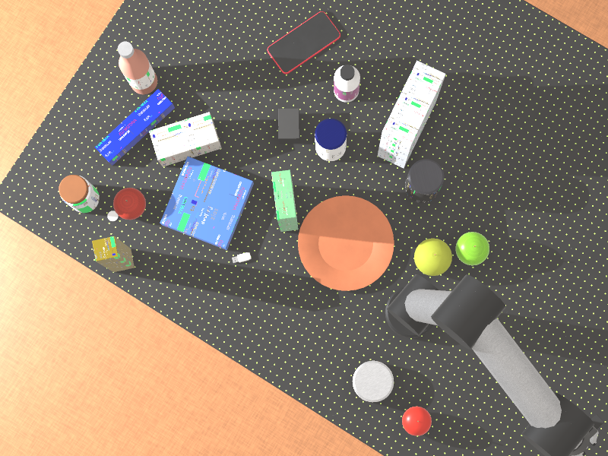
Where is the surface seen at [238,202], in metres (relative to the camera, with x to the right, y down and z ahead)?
(-0.140, -0.054, 2.397)

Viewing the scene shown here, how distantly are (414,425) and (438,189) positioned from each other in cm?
48.5

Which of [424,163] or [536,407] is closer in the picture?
[536,407]

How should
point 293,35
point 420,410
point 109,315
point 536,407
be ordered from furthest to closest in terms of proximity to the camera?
1. point 109,315
2. point 293,35
3. point 420,410
4. point 536,407

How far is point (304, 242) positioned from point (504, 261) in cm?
42.6

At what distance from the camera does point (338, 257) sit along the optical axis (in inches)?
94.53

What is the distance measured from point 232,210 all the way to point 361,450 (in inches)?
40.52

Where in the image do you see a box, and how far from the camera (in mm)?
[112, 254], 2228 mm

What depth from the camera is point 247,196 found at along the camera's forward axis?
7.902 ft

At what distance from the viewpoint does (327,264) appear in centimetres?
239.9

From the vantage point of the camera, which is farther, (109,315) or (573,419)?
(109,315)

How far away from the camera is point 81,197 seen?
7.608 feet

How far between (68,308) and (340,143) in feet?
4.022

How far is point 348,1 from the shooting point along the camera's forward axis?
2492 millimetres

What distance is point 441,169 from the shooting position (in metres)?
2.319

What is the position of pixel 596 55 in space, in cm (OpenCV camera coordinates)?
(63.9, -37.5, 246.0)

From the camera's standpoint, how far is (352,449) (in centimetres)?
312.8

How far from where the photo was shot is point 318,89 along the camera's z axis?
246.2 centimetres
